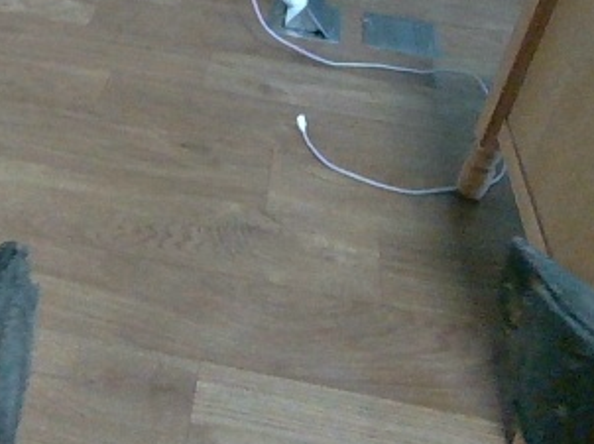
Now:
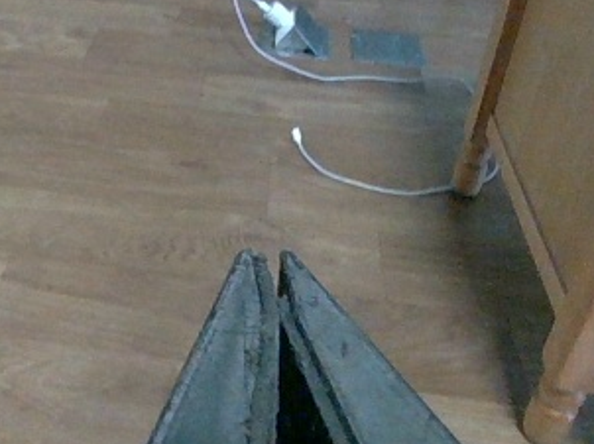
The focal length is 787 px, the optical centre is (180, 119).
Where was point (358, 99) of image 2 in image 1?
[367, 87]
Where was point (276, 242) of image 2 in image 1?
[273, 235]
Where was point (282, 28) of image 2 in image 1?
[293, 7]
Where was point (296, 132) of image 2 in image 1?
[301, 119]
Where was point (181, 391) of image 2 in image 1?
on the gripper
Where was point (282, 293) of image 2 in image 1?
on the gripper
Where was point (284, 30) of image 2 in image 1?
[295, 9]
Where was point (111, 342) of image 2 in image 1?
[98, 330]
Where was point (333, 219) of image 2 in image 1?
[333, 213]
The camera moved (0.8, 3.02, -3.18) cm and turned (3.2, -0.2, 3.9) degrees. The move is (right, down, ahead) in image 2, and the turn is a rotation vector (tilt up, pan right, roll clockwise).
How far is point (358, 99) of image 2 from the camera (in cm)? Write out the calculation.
Match in image 1: (367, 87)
Lens distortion: small
With the camera's turn undone = (367, 87) rotated by (-3.2, 0.2, -3.9) degrees = (369, 118)
Disparity in y = 118 − 99 = 19 px
Pixels from centre = 118 − 119 = -1 px
Depth = (focal length × move down − pixels from centre × move ahead) ÷ disparity = (787 × 3.02 − (-1) × (-3.18)) ÷ 19 = (2376.74 − 3.18) ÷ 19 = 2373.56 ÷ 19 = 124.9 cm
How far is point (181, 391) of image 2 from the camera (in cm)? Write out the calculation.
Match in image 1: it moves with the camera, so can't triangulate
Depth ≈ 7.3 cm
